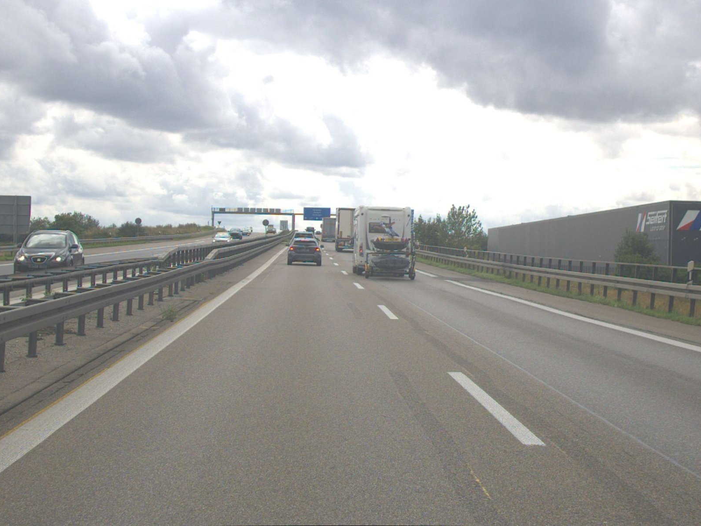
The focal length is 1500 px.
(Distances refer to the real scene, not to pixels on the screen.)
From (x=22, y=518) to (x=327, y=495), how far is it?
182 cm

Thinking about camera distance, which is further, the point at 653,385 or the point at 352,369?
the point at 352,369

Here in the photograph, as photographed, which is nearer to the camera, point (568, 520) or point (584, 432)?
point (568, 520)

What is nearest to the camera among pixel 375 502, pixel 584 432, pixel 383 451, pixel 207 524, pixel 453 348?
pixel 207 524

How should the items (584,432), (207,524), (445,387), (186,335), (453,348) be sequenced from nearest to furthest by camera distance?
1. (207,524)
2. (584,432)
3. (445,387)
4. (453,348)
5. (186,335)

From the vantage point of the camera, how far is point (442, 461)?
10.3 meters

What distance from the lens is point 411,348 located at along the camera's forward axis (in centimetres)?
2079

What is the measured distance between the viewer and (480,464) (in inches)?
399

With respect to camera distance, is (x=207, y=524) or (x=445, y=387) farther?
(x=445, y=387)

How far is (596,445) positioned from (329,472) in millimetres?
2454

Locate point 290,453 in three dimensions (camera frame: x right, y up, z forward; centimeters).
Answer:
(-43, -134, 1070)

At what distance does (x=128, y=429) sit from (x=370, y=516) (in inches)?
160

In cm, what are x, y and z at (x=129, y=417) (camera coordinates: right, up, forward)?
(-186, -129, 1261)

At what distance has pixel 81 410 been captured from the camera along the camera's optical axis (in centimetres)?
1311

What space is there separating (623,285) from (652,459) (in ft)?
107

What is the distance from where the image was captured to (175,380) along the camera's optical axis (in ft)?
52.0

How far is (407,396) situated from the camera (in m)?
14.6

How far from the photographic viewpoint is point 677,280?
3698 cm

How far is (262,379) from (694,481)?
7298 millimetres

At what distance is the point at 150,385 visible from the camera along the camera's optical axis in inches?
599

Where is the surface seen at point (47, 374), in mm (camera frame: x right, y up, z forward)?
(-3311, -1213, 16365)

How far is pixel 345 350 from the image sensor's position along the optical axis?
20221 mm

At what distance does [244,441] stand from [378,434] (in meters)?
1.09
